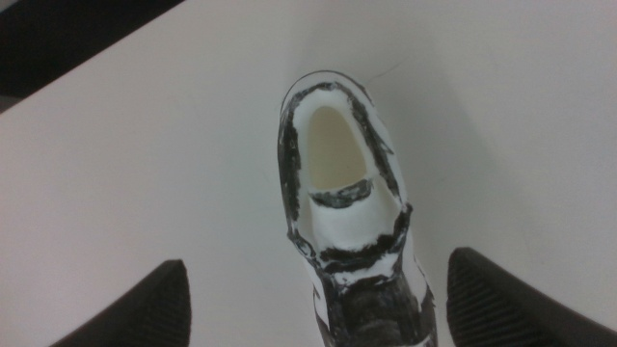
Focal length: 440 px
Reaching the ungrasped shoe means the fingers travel 0.4 inches right, 0.3 inches up and 1.3 inches forward.
